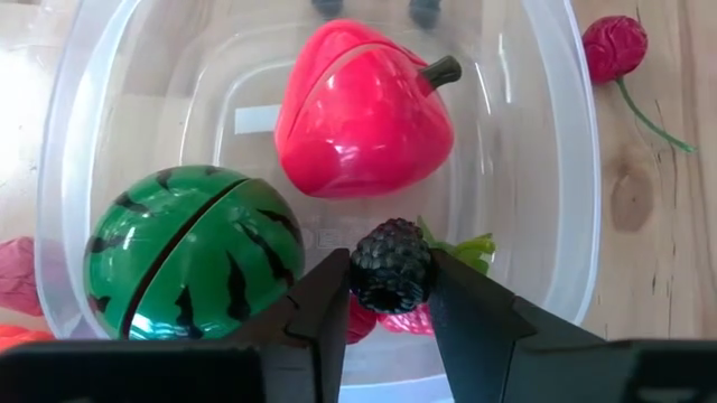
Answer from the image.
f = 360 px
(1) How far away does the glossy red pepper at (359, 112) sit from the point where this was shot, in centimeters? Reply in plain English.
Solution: The distance from the camera to the glossy red pepper at (359, 112) is 10.1 cm.
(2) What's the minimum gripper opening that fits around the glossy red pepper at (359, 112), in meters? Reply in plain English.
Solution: The glossy red pepper at (359, 112) measures 0.052 m across.
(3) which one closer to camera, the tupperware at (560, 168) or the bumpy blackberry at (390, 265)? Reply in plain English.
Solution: Between the tupperware at (560, 168) and the bumpy blackberry at (390, 265), the one closer to the camera is the bumpy blackberry.
